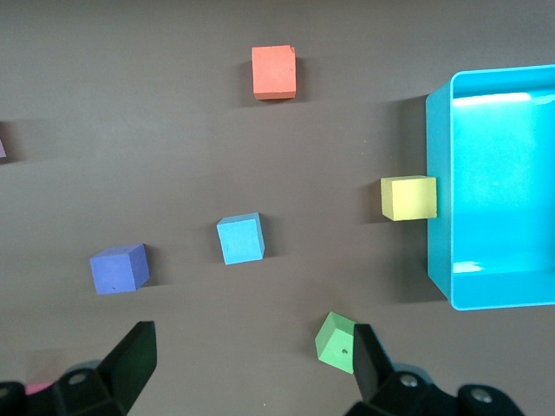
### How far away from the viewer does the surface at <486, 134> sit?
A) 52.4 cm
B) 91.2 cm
A

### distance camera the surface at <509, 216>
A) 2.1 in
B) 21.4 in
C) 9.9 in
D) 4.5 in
B

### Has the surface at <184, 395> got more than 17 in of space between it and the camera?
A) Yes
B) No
A

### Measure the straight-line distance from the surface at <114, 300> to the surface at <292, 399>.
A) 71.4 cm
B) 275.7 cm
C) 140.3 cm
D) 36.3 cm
D

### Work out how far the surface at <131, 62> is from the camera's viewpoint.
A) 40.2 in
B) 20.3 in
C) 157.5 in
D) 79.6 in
B

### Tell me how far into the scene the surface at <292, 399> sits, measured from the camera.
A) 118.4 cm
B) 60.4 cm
B

